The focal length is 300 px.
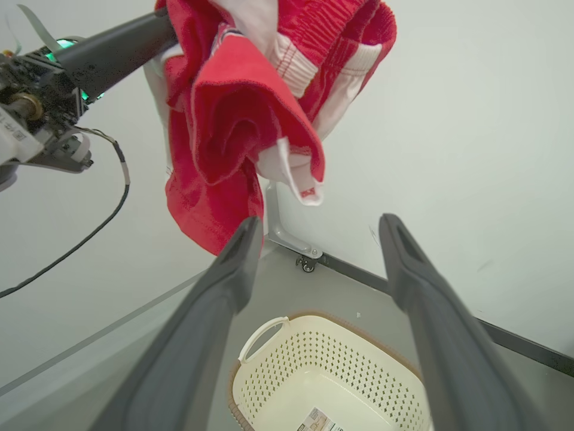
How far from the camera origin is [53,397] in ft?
1.98

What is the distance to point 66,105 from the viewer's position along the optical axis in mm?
149

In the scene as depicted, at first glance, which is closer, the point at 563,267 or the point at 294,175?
the point at 294,175

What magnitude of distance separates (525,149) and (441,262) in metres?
0.29

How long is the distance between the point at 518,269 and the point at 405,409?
336mm

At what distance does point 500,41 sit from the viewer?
41.9 centimetres

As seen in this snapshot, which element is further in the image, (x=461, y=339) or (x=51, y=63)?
(x=51, y=63)

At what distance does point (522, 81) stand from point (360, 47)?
448 millimetres

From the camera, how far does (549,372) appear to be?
557 mm

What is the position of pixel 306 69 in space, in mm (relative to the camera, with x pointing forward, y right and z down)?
(132, 9, -65)

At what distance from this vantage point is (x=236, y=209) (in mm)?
195

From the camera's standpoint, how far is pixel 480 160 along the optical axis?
0.51 metres

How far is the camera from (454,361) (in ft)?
0.20

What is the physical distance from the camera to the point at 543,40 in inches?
15.13

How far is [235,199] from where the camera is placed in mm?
192

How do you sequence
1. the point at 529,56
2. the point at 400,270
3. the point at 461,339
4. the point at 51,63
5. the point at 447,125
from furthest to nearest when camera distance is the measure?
the point at 447,125
the point at 529,56
the point at 51,63
the point at 400,270
the point at 461,339

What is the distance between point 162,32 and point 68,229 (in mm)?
544

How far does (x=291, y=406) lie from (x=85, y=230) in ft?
1.67

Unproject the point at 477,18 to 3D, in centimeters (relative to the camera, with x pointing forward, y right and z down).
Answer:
(42.7, 29.3, -30.3)

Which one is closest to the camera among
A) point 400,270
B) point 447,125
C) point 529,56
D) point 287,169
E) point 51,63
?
point 400,270

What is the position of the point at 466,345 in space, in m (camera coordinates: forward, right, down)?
(0.061, 0.039, 0.028)

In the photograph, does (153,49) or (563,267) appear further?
(563,267)

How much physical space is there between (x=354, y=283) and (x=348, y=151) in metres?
0.37
